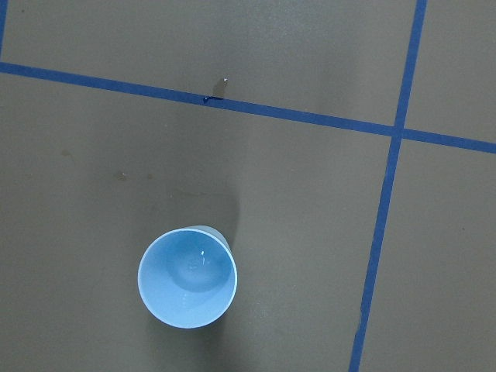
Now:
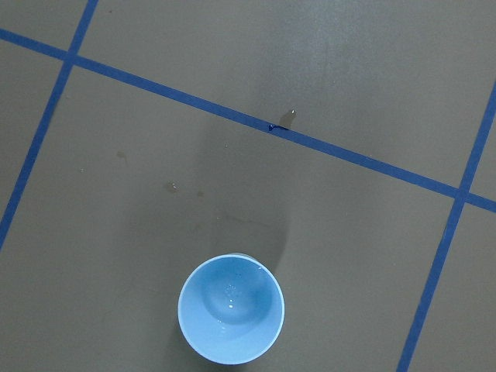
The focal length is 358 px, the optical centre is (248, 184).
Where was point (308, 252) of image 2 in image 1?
[262, 212]
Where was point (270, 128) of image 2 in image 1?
[205, 100]
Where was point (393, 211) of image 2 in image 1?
[335, 159]
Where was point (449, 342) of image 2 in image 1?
[405, 270]
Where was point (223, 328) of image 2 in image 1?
[192, 297]
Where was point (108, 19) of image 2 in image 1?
[22, 19]
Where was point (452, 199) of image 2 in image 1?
[389, 137]
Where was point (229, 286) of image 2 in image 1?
[193, 257]
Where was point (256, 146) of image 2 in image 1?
[194, 121]
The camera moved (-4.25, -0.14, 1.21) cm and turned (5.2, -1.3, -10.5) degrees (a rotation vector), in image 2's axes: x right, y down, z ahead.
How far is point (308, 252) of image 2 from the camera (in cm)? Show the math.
Same point in image 1: (262, 212)
Lens distortion: small
With the camera's turn undone = (262, 212) rotated by (-5.2, 1.3, 10.5) degrees = (262, 248)
Shift in x = 262 - 308 = -46 px
Pixels from centre = 262 - 248 = 14 px
Depth = (focal length * move right - pixels from centre * move ahead) / shift = (358 * (-4.25) - 14 * 1.21) / (-46) = (-1521.5 - 16.94) / (-46) = -1538.44 / (-46) = 33.4 cm
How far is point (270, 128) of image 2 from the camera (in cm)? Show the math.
Same point in image 1: (205, 100)
Lens distortion: small
With the camera's turn undone = (205, 100) rotated by (-5.2, 1.3, 10.5) degrees = (227, 128)
Shift in x = 227 - 270 = -43 px
Pixels from centre = 227 - 248 = -21 px
Depth = (focal length * move right - pixels from centre * move ahead) / shift = (358 * (-4.25) - (-21) * 1.21) / (-43) = (-1521.5 - (-25.41)) / (-43) = -1496.09 / (-43) = 34.8 cm
